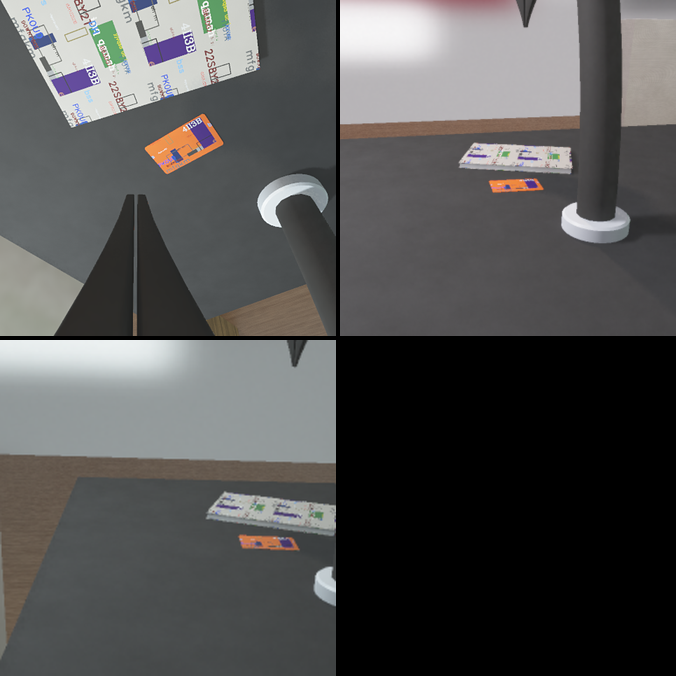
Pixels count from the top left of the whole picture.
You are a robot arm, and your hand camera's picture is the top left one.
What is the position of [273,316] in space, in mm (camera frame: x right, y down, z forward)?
(791, 1125, 2473)

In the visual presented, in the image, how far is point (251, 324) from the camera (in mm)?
2545

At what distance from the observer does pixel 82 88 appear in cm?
33.1

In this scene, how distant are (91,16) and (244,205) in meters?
0.330

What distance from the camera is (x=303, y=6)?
31.2 cm

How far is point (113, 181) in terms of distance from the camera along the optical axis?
43.1 cm

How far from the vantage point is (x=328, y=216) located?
0.506 meters

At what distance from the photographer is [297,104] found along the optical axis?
1.241ft

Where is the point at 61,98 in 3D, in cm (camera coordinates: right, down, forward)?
(-11.8, -7.7, 33.6)

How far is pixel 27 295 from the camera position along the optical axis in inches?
26.32

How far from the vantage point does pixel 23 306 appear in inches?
25.49

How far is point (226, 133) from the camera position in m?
0.396

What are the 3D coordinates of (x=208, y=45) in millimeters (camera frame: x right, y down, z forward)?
(40, -121, 316)

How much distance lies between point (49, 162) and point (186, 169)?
0.184 meters
